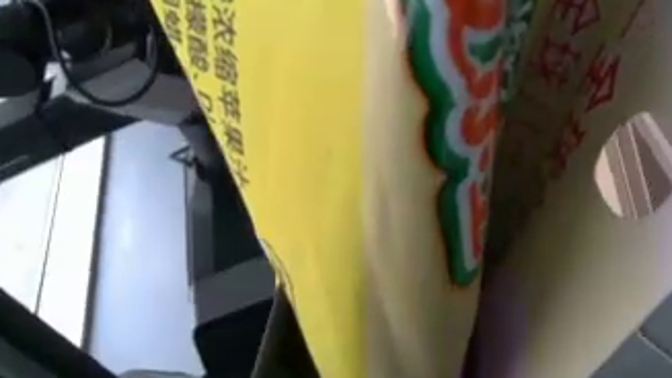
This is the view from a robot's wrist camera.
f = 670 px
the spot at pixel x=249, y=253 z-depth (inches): 24.4
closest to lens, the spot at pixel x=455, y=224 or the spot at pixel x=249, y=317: spot at pixel x=455, y=224
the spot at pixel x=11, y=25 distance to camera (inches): 21.8
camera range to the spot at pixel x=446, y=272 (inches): 2.3
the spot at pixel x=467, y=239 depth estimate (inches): 2.3
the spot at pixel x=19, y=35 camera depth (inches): 21.9
